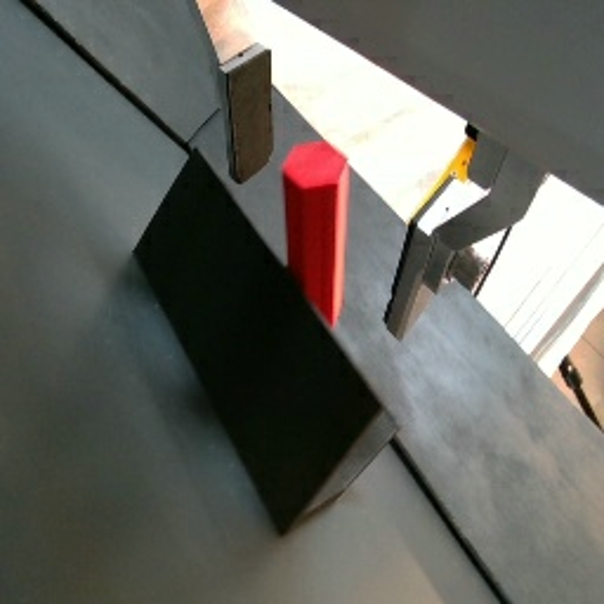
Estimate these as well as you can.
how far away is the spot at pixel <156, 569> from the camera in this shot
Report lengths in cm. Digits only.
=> 8.1
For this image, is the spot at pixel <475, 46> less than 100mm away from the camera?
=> yes
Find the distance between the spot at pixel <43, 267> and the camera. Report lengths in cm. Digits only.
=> 11.6
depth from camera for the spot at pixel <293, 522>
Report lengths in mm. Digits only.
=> 123
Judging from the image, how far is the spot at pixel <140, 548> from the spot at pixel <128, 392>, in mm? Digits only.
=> 39
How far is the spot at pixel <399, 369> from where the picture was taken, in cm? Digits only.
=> 37.1
